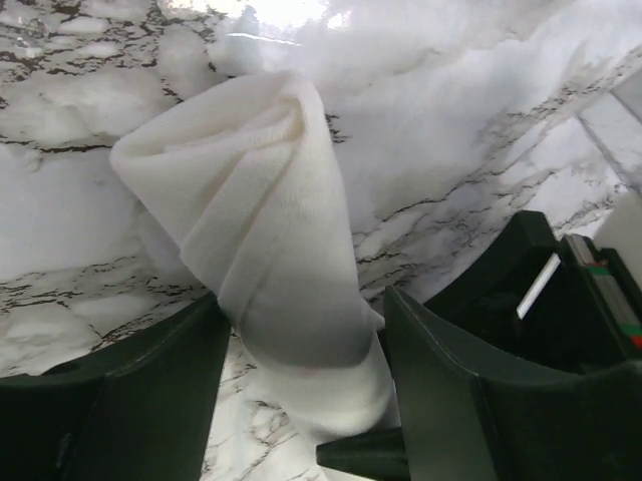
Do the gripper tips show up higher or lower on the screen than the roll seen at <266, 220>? Lower.
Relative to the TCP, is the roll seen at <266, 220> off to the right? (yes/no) No.
